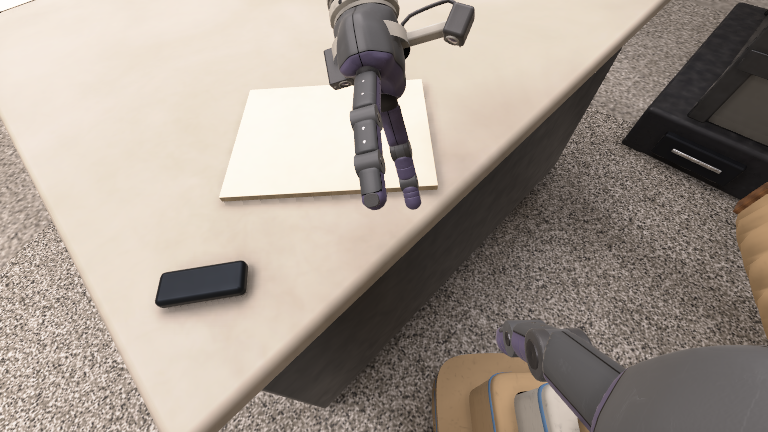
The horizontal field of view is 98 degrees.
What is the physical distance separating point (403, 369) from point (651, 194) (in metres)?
1.30

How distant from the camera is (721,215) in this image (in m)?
1.38

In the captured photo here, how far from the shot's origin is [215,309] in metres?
0.46

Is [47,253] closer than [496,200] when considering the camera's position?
No

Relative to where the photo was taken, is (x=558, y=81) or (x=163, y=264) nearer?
(x=163, y=264)

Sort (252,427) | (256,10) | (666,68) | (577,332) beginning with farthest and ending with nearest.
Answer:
(666,68)
(252,427)
(256,10)
(577,332)

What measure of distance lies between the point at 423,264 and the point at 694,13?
278.4 cm

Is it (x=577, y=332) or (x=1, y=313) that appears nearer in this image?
(x=577, y=332)

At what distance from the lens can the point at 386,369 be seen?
3.681 feet

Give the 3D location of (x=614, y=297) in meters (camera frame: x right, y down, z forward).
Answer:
(0.841, 0.298, 1.216)

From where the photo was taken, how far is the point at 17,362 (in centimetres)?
119.2

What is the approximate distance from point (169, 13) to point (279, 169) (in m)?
0.72

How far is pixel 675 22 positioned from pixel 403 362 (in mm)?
2725

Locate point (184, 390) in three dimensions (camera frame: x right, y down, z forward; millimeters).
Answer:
(-242, 212, 404)

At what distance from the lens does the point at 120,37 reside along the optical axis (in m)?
0.86

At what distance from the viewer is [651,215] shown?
1.39 m

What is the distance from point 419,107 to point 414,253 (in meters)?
0.31

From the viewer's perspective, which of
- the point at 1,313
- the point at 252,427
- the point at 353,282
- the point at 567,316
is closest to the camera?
the point at 353,282

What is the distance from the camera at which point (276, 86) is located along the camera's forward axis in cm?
72.1

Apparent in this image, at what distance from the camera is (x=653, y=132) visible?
1.48 m

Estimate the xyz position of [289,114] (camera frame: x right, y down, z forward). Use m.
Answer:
(-0.185, -0.198, 0.651)

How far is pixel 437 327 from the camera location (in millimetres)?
1188

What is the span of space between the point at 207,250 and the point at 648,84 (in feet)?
7.61
